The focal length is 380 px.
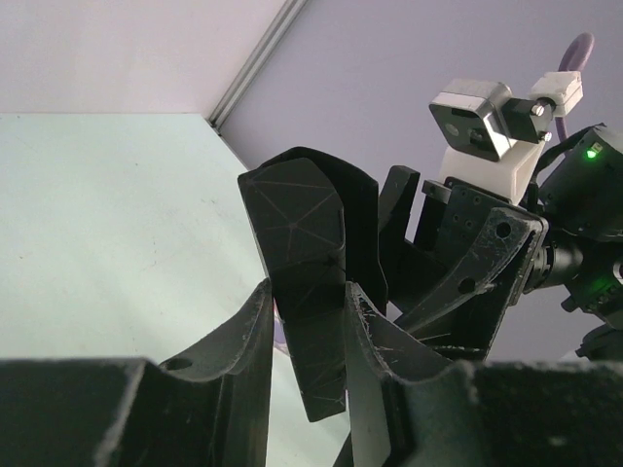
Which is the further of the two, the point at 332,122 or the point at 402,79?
the point at 332,122

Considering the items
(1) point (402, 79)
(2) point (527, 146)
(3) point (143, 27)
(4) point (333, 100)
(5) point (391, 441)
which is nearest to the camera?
(5) point (391, 441)

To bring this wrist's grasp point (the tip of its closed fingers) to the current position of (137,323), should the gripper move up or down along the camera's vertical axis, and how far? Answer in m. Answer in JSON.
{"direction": "down", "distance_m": 0.094}

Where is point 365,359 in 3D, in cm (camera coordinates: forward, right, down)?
(7.7, 1.0, 2.5)

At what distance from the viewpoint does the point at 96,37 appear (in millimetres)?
556

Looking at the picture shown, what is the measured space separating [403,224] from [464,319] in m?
0.075

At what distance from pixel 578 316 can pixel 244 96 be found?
33.96 inches

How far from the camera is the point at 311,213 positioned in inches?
5.61

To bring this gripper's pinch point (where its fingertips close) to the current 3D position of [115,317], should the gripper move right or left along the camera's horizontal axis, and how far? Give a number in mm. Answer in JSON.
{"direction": "left", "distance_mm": 248}

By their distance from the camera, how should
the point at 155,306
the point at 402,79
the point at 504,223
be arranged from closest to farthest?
the point at 504,223
the point at 155,306
the point at 402,79

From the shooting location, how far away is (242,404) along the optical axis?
6.5 cm

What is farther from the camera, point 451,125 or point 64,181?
point 64,181

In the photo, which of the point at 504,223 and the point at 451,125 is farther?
the point at 451,125

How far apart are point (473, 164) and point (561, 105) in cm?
5.5

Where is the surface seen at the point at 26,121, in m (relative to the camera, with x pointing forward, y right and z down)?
(0.564, -0.432, -0.173)

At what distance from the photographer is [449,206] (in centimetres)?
23.7

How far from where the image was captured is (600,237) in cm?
24.6

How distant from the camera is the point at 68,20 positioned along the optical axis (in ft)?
1.669

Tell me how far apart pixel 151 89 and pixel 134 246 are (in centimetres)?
34.2

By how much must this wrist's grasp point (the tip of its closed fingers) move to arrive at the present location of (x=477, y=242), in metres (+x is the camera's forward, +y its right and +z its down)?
(0.052, 0.088, -0.014)

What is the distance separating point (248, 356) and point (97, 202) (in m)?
0.576

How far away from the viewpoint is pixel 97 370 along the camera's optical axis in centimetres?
3.4

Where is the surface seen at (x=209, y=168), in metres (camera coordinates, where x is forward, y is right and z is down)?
(0.794, -0.219, -0.142)

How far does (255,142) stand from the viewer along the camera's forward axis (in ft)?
3.092

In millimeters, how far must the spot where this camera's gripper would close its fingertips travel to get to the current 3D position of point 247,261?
560

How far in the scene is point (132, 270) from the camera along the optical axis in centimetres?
52.8

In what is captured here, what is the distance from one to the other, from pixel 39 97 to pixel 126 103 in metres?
0.155
